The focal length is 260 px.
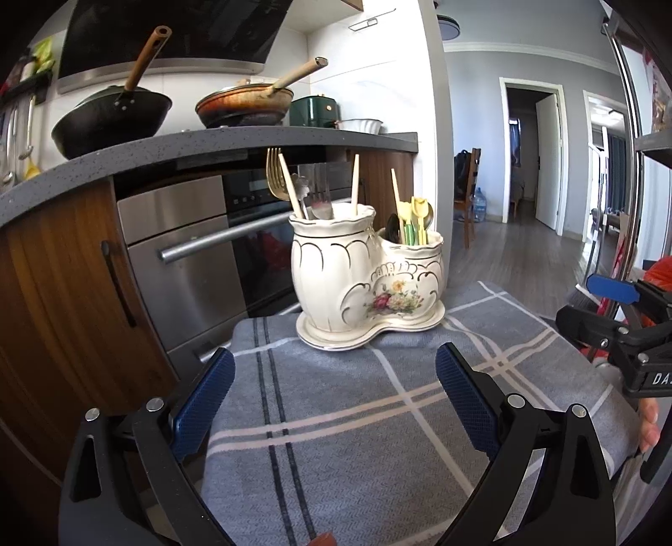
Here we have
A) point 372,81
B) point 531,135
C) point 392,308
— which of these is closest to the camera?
point 392,308

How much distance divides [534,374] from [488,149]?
11.471ft

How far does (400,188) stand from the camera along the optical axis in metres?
0.938

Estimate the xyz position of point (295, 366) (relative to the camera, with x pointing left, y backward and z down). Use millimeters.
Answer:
(44, -269, 96)

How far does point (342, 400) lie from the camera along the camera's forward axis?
0.224m

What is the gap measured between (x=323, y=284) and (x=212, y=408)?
0.539ft

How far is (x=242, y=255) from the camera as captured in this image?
0.497 meters

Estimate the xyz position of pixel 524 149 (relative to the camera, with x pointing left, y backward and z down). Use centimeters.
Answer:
(-324.6, -317.2, -221.0)

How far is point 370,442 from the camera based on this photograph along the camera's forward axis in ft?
0.590

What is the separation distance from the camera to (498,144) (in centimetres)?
252.5

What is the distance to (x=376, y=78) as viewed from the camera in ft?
2.932

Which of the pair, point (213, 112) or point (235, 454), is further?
point (213, 112)

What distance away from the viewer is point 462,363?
0.090 m

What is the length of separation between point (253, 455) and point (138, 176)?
457 millimetres

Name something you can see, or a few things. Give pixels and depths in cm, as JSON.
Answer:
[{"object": "painted flower spray", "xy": [397, 301], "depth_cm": 26.7}, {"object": "grey plaid cloth", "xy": [345, 420], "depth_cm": 20.2}]

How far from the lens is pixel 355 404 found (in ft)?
0.717

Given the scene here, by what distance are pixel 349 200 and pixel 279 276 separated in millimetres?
262

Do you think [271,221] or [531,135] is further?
[531,135]
